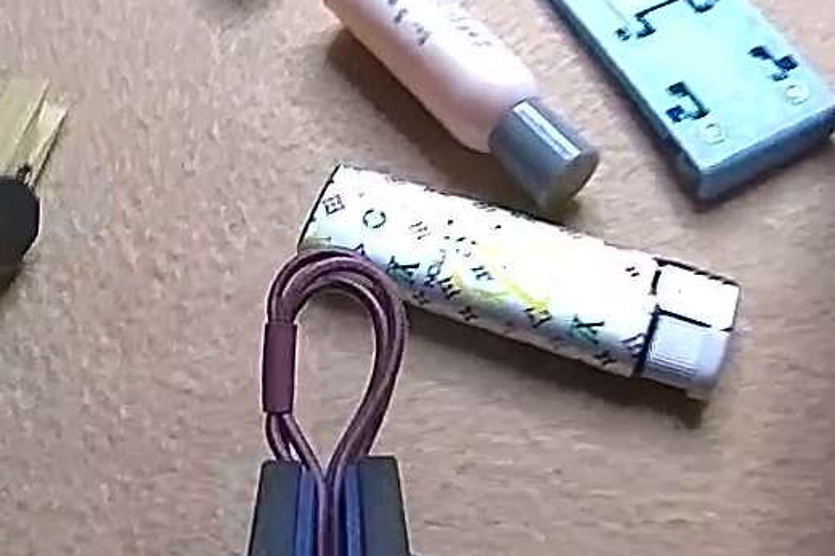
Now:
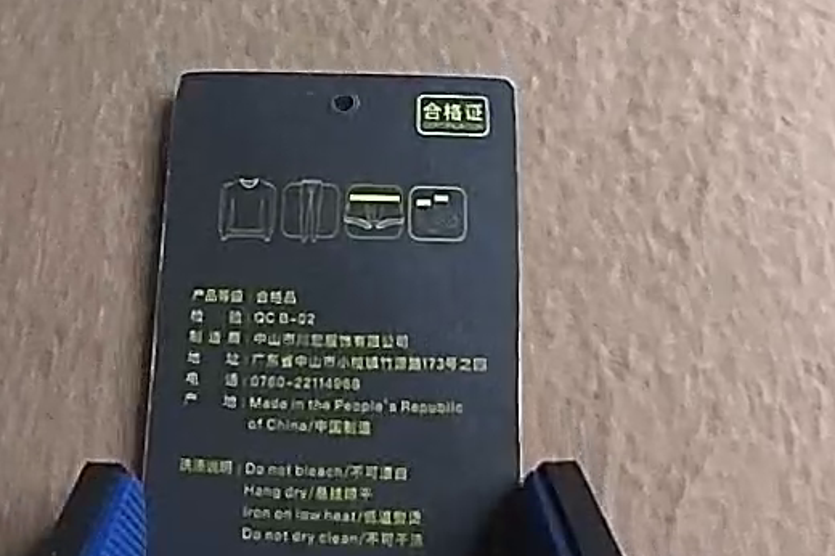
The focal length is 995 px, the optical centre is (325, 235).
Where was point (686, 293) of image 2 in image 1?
out of view
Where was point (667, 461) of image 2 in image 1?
out of view
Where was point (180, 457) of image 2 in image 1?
out of view
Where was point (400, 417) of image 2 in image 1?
out of view
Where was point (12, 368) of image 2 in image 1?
out of view
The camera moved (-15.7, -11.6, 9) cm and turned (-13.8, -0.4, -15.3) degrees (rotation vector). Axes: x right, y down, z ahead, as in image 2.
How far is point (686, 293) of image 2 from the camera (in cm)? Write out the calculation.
In image 1: out of view, so can't triangulate
Depth ≈ 13.7 cm
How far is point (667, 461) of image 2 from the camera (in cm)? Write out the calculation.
In image 1: out of view, so can't triangulate
Depth ≈ 13.0 cm
